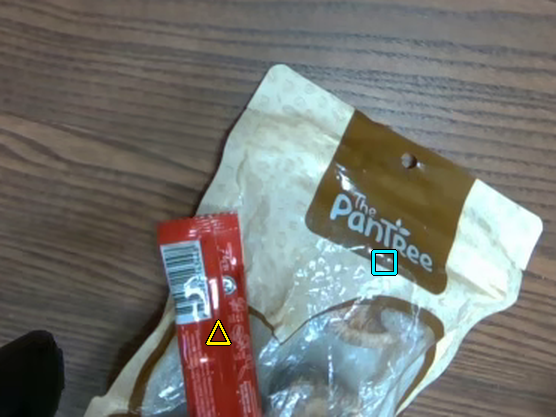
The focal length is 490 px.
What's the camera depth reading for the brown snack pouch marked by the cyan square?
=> approx. 20.5cm
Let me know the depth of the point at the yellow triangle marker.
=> approx. 20.2cm
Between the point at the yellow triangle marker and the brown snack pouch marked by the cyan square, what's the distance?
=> approx. 7.4cm
